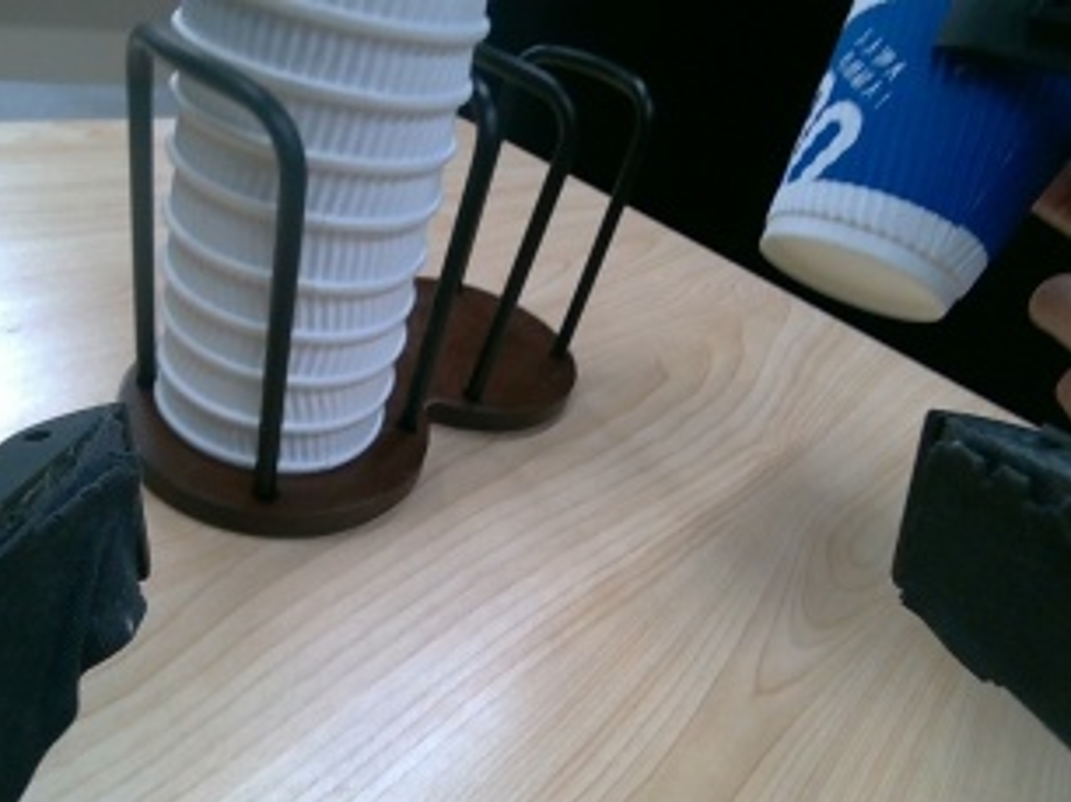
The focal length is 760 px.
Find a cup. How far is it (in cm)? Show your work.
Position in the image: (943, 131)
Edge pixels: (811, 114), (1028, 212)
Span in the image = √((1028 − 811)² + (212 − 114)²) = 238 px
Physical span ≈ 6.2 cm
Distance from the camera = focal length × physical span / span in the image = 760 × 6.2 / 238 = 19.8 cm
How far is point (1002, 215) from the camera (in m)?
0.199
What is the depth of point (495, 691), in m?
0.209
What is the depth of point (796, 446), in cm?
36.3
